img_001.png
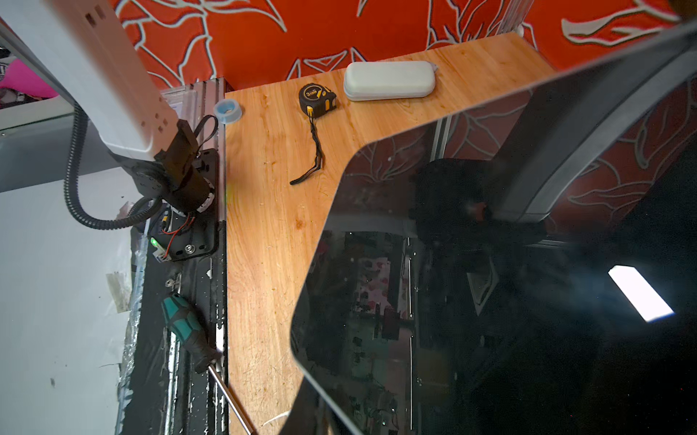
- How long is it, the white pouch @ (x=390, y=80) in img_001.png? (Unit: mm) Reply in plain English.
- 181 mm.
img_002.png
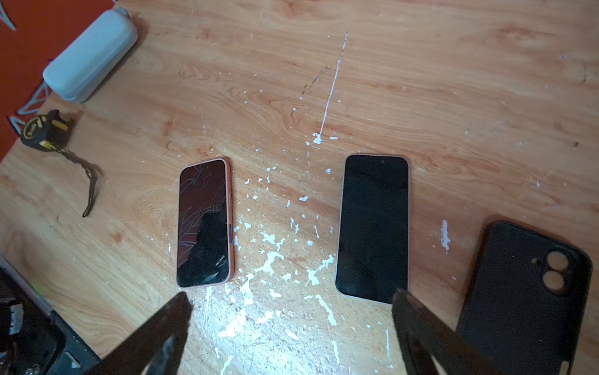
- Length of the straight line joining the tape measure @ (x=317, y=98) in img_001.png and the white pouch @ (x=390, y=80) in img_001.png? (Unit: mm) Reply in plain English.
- approx 148 mm
